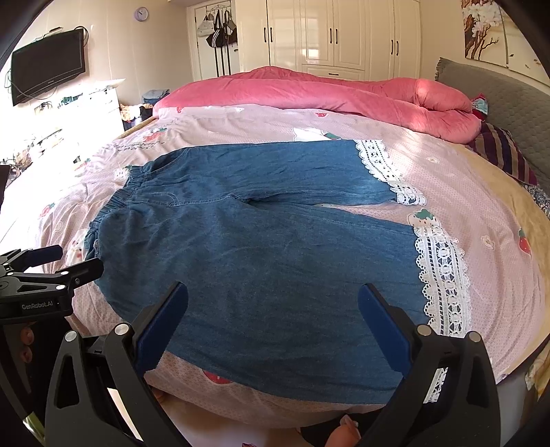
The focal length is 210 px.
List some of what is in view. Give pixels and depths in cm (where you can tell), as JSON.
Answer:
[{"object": "TV", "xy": [47, 65]}, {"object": "rolled pink duvet", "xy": [327, 92], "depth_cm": 62.8}, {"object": "grey headboard", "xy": [508, 102]}]

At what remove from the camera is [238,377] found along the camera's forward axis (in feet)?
0.437

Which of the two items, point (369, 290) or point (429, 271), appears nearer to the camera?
point (369, 290)

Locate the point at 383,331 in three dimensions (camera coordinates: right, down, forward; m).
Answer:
(0.048, 0.046, 0.075)

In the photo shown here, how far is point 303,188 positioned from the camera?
0.282 m

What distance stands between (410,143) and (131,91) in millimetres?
2600

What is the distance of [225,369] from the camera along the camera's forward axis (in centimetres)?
13.7

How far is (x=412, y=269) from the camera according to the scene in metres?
0.181

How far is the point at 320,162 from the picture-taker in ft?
1.186

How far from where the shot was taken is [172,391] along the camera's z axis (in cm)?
15.6

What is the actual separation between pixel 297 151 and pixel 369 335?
0.340 meters

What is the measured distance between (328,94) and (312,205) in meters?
0.585

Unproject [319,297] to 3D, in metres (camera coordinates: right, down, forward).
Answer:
(0.040, 0.062, 0.172)

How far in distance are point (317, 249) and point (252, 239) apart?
7.0 cm

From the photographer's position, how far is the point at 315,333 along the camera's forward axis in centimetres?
15.1

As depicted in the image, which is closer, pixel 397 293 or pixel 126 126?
pixel 397 293

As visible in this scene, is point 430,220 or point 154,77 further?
point 154,77

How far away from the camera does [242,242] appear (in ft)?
0.723
